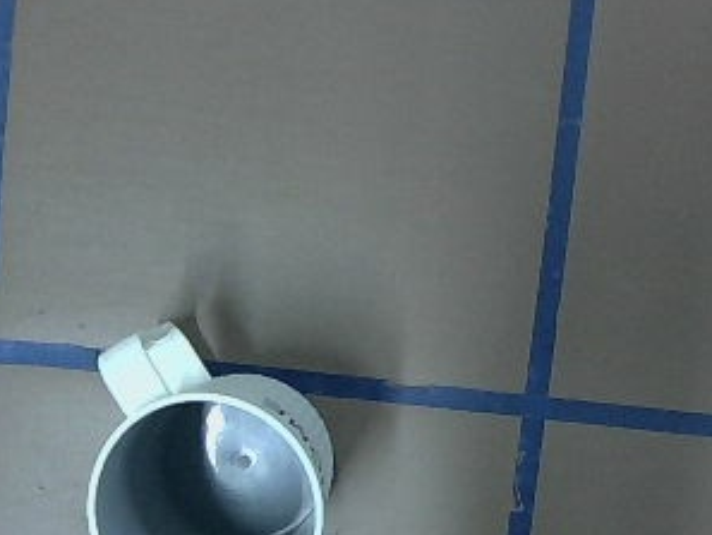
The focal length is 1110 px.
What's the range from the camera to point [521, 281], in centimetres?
About 47.1 cm from the camera.
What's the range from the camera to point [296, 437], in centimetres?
About 37.9 cm from the camera.
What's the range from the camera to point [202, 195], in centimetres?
About 47.6 cm from the camera.
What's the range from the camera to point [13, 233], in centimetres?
About 48.0 cm from the camera.
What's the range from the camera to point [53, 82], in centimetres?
About 47.8 cm from the camera.
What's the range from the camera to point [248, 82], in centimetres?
About 47.5 cm from the camera.
